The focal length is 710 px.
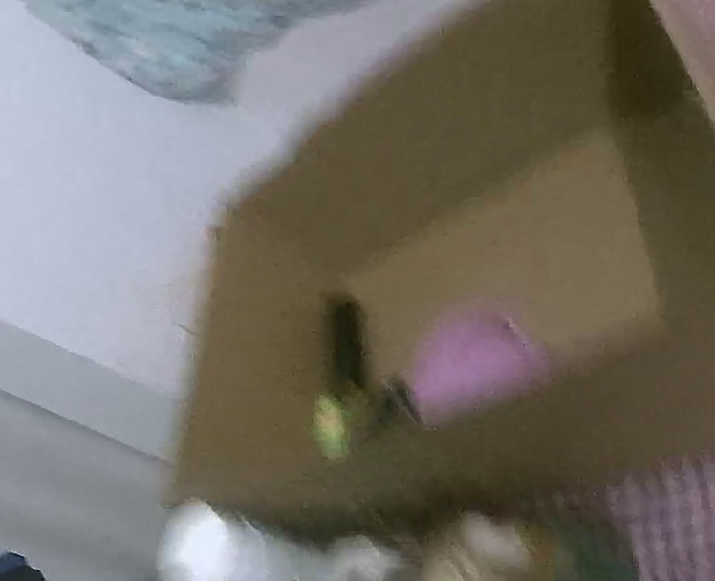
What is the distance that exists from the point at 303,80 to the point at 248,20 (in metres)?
0.16

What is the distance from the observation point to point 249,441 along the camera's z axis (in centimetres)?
42.4

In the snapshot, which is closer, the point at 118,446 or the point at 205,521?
the point at 205,521

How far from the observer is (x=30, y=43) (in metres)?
1.06

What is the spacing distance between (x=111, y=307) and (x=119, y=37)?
492 millimetres

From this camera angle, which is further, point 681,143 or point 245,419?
point 245,419

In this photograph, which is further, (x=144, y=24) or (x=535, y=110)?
(x=144, y=24)

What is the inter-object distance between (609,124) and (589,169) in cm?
3.0

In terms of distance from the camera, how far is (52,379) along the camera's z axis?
3.431 ft

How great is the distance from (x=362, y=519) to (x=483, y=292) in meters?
0.16

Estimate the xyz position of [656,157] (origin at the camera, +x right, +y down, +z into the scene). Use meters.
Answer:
(0.160, -0.076, 0.357)

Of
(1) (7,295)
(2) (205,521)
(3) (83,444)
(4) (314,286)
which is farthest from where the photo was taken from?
(3) (83,444)

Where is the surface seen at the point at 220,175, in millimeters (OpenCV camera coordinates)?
(-234, -206, 1235)

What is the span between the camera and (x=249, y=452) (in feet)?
1.38

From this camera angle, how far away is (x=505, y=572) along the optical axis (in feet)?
0.91

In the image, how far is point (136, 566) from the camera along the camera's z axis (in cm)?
124.6

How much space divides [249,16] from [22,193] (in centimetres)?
46.9

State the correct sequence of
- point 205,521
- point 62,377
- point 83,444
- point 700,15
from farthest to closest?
point 83,444, point 62,377, point 700,15, point 205,521

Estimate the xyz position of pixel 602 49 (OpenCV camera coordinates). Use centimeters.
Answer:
(12.5, -12.5, 33.4)

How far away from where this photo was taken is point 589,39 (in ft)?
1.09

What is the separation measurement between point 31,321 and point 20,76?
0.42 metres

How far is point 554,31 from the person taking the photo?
0.33 metres

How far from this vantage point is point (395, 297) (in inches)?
18.79
